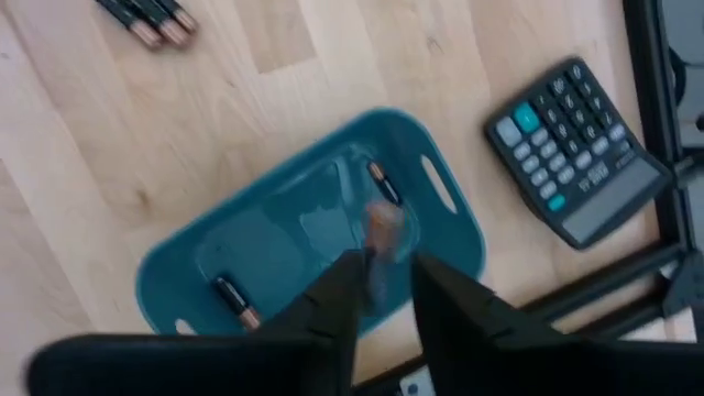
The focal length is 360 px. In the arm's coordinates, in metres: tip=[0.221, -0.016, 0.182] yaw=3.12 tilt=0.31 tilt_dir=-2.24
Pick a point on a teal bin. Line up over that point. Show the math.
Teal bin: pixel (270, 238)
Spot straight below the gripper: (323, 197)
Offset right in the image: about -0.043 m
Offset up in the image: about -0.033 m
Image right, in the arm's axes = (cos(yaw), sin(yaw)) = (cos(3.12), sin(3.12)) = (-1.000, 0.022)
Image up, in the arm's axes = (-sin(yaw), cos(yaw)) = (-0.022, -1.000)
Move = offset right * image right + offset up * image up = -0.043 * (-1.000, 0.022) + (-0.033) * (-0.022, -1.000) = (0.044, 0.032) m
Goal = tip + move = (0.221, -0.016) + (0.044, 0.032) = (0.265, 0.016) m
Length of the move = sqrt(0.044^2 + 0.032^2) = 0.054 m
Lined up before moving (within 0.02 m)? 0.054 >= 0.02, so no
